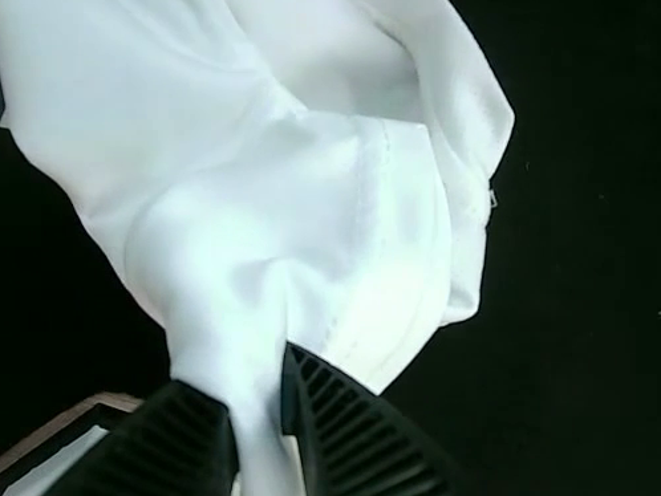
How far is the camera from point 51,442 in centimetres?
21.6

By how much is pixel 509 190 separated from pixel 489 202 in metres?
0.011

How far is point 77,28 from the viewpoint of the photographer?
0.146m

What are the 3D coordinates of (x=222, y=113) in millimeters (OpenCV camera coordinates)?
(-28, -35, 154)

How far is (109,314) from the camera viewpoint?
0.201 m

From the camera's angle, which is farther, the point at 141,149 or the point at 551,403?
the point at 551,403

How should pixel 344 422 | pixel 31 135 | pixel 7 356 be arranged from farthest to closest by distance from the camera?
pixel 7 356, pixel 31 135, pixel 344 422

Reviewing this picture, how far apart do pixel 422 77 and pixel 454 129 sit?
0.017 m

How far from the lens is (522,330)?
211 mm

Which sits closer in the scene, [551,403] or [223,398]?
[223,398]

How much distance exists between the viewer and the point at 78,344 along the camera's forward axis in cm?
20.4

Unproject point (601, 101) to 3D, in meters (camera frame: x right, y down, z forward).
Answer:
(0.080, -0.044, 0.187)

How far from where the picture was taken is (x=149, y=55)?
149 millimetres

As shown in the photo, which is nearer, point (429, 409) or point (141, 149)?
point (141, 149)

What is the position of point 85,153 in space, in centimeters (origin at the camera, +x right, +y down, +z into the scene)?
(-6.1, -2.4, 14.7)

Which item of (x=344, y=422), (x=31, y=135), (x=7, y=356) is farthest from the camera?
(x=7, y=356)

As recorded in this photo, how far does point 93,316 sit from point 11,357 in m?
0.034

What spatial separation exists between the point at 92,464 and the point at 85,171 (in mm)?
83

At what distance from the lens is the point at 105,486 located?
0.085 m

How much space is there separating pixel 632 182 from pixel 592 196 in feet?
0.041

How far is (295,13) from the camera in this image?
15.9 centimetres

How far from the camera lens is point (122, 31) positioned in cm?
14.8

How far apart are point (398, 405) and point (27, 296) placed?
134 mm
